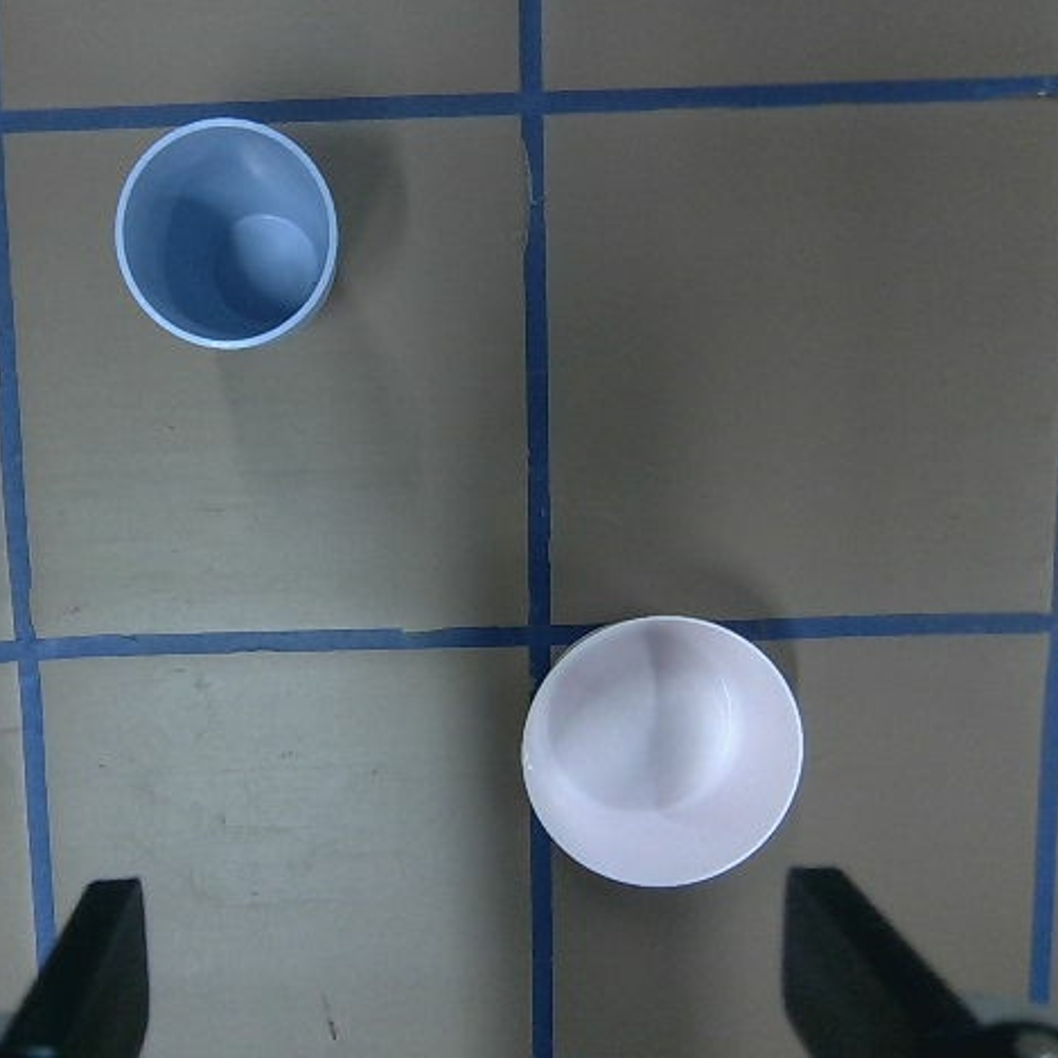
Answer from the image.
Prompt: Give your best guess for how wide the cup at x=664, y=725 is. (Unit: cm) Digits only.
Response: 11.9

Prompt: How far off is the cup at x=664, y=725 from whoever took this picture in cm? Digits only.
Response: 48.5

